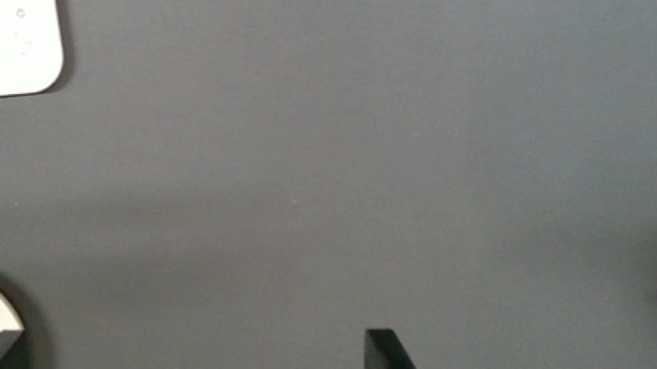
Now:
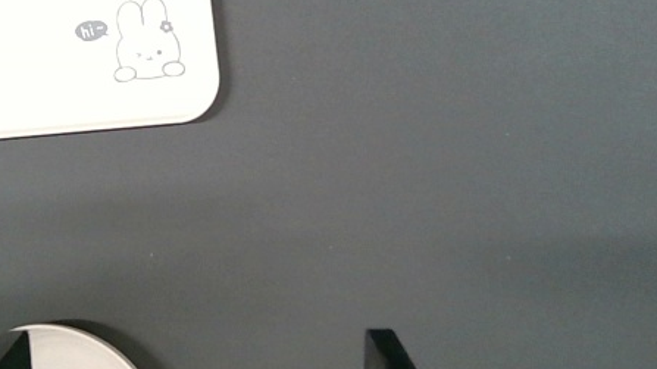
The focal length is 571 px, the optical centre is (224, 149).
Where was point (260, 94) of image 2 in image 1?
[96, 70]
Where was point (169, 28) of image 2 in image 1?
[23, 14]
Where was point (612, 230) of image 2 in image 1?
[370, 179]
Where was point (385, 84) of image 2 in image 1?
[193, 62]
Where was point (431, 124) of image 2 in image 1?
[230, 94]
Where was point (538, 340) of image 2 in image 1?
[320, 269]
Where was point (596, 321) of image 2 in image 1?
[362, 253]
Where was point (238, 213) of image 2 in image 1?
[83, 169]
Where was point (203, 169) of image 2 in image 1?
[53, 132]
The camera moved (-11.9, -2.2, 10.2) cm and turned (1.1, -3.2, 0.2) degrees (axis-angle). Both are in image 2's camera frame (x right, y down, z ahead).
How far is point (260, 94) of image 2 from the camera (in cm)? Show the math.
Match in image 1: (96, 70)
Lens distortion: small
Without the rotation = (96, 70) rotated by (-1.1, 3.2, -0.2) degrees = (129, 82)
Shift in x = 129 - 260 = -131 px
Pixels from centre = 129 - 224 = -95 px
Depth = (focal length × move right - pixels from centre × move ahead) / shift = (571 × (-11.9) - (-95) × 10.2) / (-131) = (-6794.9 - (-969)) / (-131) = -5825.9 / (-131) = 44.5 cm
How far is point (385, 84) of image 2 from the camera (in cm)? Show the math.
Match in image 1: (193, 62)
Lens distortion: small
Without the rotation = (193, 62) rotated by (-1.1, 3.2, -0.2) degrees = (225, 73)
Shift in x = 225 - 385 = -160 px
Pixels from centre = 225 - 224 = 1 px
Depth = (focal length × move right - pixels from centre × move ahead) / shift = (571 × (-11.9) - 1 × 10.2) / (-160) = (-6794.9 - 10.2) / (-160) = -6805.1 / (-160) = 42.5 cm
